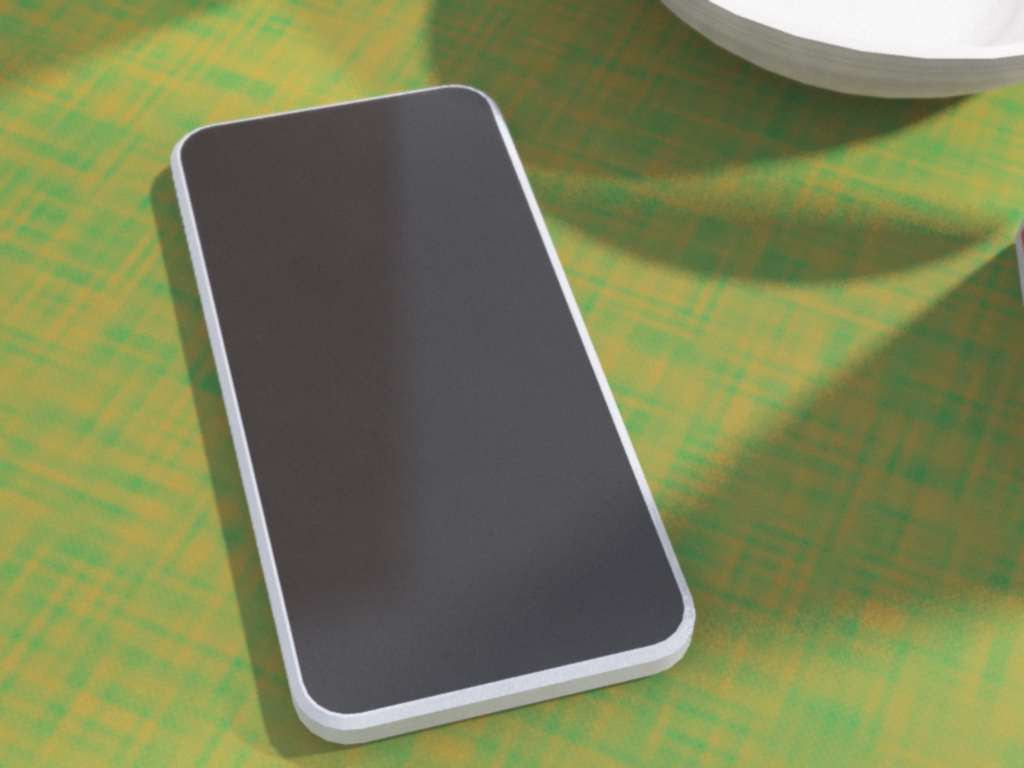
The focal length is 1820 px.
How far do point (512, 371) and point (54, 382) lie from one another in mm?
88

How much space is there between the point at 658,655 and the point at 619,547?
0.071ft

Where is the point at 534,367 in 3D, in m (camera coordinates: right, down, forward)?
(0.004, -0.003, 0.342)

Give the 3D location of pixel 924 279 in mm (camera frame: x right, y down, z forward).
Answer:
(84, -21, 370)

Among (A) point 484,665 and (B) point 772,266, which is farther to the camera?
(B) point 772,266

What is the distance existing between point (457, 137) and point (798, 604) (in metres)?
0.124

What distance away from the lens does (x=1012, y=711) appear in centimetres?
30.9

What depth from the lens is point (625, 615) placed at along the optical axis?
30.9 cm

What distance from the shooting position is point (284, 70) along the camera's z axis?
15.86 inches

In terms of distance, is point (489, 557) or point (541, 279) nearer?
point (489, 557)

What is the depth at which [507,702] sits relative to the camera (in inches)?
11.94

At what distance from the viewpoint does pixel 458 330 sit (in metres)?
0.347

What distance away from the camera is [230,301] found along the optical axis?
0.350 meters

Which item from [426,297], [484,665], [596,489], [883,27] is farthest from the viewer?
[883,27]

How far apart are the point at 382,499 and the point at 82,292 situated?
83 millimetres

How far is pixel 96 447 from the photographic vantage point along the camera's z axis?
0.338 m

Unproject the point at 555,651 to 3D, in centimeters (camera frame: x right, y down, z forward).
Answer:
(0.7, 4.5, 30.4)

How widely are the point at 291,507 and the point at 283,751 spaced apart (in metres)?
0.044

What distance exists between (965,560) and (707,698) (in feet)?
0.186

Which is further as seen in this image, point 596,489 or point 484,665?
point 596,489

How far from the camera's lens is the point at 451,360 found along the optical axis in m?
0.343

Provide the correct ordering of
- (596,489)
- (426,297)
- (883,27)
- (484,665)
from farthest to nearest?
(883,27)
(426,297)
(596,489)
(484,665)

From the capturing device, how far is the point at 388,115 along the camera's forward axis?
38.3cm
